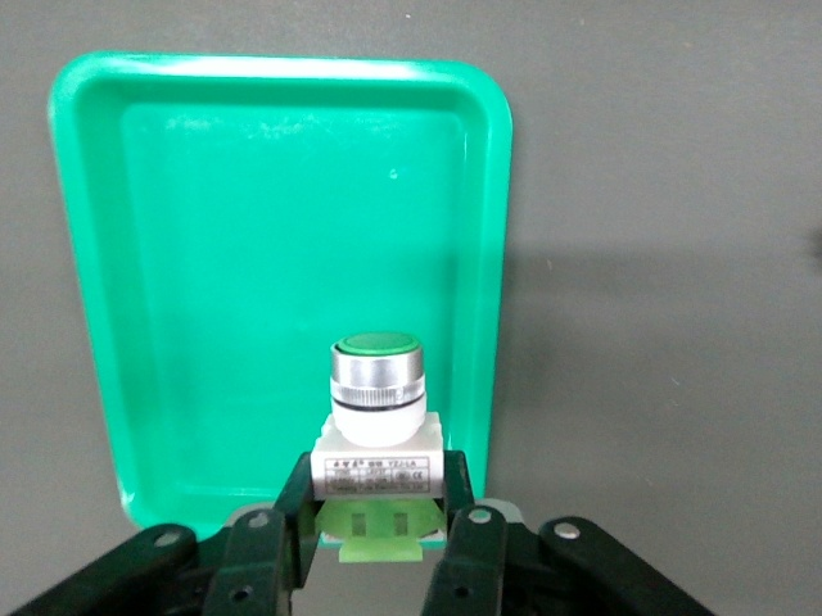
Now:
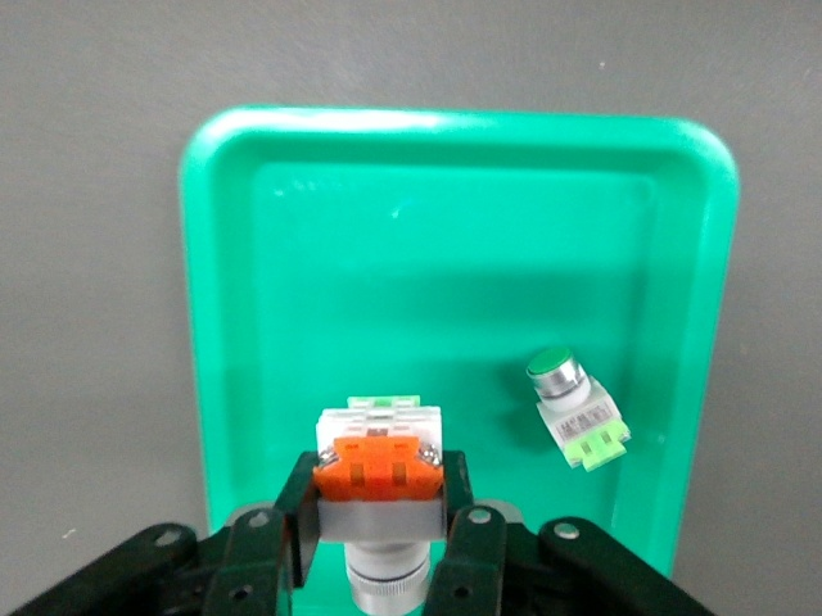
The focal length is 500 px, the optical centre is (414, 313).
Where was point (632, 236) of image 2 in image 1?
[446, 165]
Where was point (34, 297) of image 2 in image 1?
out of view
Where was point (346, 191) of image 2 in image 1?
[202, 128]
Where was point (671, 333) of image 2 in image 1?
[474, 246]
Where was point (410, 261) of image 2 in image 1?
[261, 188]
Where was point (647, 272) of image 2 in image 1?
[462, 196]
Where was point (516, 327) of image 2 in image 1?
[355, 245]
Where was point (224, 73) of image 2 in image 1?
[88, 25]
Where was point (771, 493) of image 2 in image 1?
[584, 388]
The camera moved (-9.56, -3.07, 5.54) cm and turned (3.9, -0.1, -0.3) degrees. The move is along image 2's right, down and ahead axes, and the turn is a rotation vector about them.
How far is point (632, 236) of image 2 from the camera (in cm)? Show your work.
Same point in image 1: (446, 165)
Lens distortion: small
Corrected for the turn = (446, 165) rotated by (-3.9, 0.1, 0.3) degrees = (447, 201)
Shift in x = 447 - 632 = -185 px
Pixels from centre = 447 - 414 = 33 px
Depth = (focal length * move right - pixels from centre * move ahead) / shift = (500 * (-9.56) - 33 * 5.54) / (-185) = (-4780 - 182.82) / (-185) = -4962.82 / (-185) = 26.8 cm
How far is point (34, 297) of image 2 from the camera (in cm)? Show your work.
Same point in image 1: out of view, so can't triangulate
Depth: about 27.5 cm
